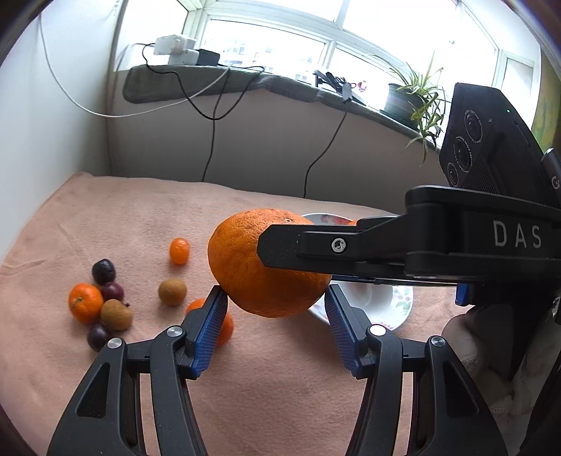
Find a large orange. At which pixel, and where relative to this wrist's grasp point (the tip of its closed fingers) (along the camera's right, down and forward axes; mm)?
(245, 274), offset (-14, -16, -33)

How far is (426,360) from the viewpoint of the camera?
0.178 feet

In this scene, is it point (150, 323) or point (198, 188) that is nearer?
point (150, 323)

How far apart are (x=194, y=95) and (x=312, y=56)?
1006 millimetres

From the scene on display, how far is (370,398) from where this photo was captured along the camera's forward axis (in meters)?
0.044

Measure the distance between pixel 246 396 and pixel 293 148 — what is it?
45.0cm

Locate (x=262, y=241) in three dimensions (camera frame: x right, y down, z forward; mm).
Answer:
(-6, 3, 90)

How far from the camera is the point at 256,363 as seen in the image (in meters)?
0.155

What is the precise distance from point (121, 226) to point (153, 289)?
4.22 inches

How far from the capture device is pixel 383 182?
547 millimetres

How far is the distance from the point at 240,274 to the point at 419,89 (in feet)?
2.138

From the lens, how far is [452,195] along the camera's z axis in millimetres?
35

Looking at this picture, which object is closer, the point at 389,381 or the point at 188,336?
the point at 389,381

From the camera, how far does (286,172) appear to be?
483mm

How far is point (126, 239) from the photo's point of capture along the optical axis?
213 millimetres

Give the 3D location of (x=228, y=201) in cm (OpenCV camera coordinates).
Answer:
(-7.1, -4.8, 31.3)

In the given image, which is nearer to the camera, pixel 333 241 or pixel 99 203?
pixel 333 241

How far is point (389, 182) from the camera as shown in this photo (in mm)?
547
